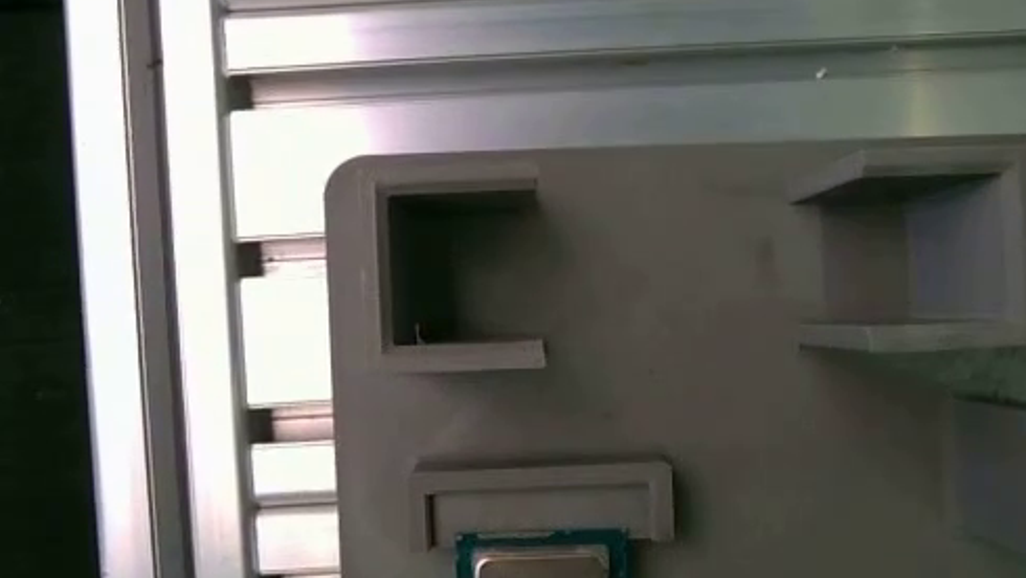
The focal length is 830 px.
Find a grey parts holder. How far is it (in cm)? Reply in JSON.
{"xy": [926, 229], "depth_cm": 18.4}
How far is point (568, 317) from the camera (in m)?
0.192
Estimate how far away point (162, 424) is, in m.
0.199
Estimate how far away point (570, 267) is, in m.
0.192
